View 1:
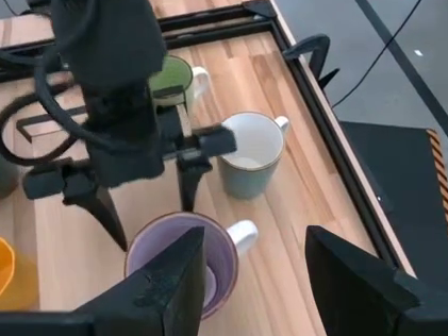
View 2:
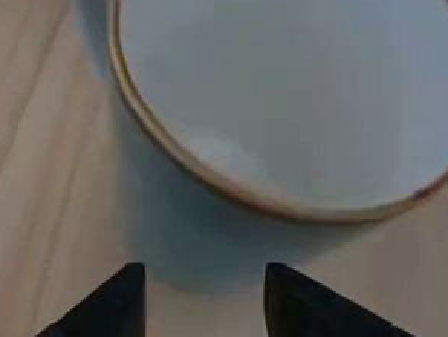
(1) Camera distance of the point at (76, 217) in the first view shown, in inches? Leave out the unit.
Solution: 15.0
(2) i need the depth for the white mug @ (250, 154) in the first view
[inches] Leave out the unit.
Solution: 18.3
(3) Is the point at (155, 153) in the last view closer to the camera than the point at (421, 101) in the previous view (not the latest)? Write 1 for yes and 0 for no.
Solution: 1
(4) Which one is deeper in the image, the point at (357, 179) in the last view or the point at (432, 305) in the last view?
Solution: point at (432, 305) in the last view
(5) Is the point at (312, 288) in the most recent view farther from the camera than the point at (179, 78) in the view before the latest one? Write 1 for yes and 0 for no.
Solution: 0
